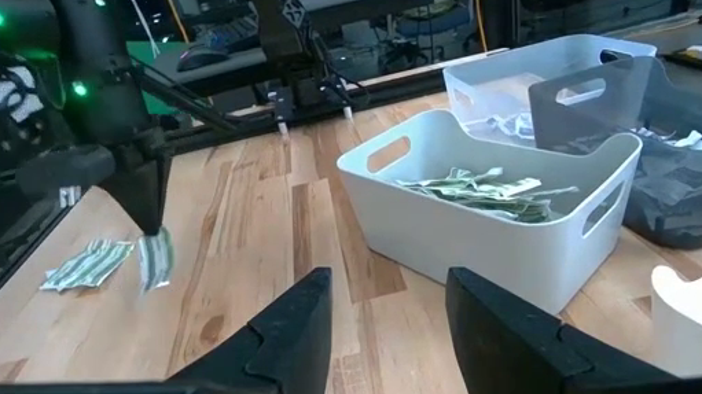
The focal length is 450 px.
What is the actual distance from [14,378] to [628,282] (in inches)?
18.31

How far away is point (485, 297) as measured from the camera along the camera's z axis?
0.085 m

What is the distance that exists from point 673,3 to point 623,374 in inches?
199.70

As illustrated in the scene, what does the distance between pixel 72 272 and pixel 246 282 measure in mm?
216

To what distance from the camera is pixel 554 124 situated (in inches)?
16.60

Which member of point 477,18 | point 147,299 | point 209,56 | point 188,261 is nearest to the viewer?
point 147,299

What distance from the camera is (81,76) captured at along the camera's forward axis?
1.094 ft

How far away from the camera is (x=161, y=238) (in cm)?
40.9

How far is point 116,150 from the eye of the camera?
0.354 meters

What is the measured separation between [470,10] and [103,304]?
3.245m

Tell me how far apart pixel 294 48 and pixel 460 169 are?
0.345 m

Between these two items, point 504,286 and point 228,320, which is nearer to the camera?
point 504,286

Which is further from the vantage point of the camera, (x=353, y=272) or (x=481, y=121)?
(x=481, y=121)

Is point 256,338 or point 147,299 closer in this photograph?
point 256,338

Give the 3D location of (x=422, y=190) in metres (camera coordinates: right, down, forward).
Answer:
(0.061, -0.006, 0.379)

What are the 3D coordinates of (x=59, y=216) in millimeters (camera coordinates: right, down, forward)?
(-410, 27, 623)

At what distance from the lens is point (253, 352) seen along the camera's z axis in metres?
0.065

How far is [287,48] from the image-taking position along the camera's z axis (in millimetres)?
652

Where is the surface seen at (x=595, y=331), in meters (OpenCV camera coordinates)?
(0.153, 0.084, 0.274)

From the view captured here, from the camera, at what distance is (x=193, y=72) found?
1.071 meters

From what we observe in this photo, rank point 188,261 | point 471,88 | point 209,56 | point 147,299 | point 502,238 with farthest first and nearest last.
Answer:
point 209,56 → point 471,88 → point 188,261 → point 147,299 → point 502,238

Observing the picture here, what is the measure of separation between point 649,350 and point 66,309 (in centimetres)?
46.8

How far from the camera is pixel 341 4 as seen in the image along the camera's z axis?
107.9 centimetres
